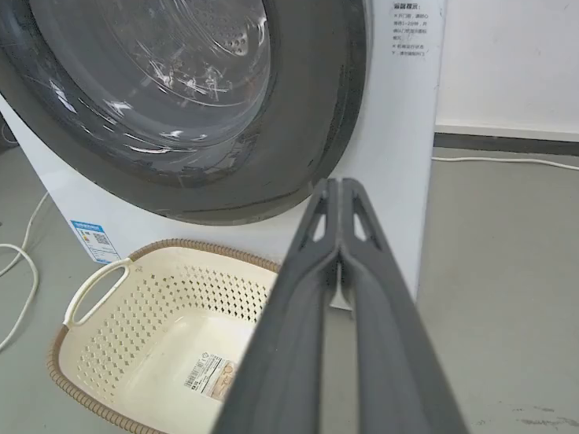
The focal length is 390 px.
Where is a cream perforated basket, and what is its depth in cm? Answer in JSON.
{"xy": [145, 357], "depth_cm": 59.3}
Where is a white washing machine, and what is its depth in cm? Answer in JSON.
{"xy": [200, 24], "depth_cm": 42.4}
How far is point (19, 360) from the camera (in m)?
0.612
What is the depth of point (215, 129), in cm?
47.3
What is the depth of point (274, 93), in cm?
37.3
